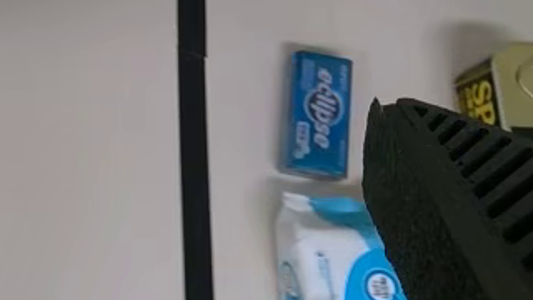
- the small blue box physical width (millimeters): 39
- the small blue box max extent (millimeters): 81
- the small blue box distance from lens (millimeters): 411
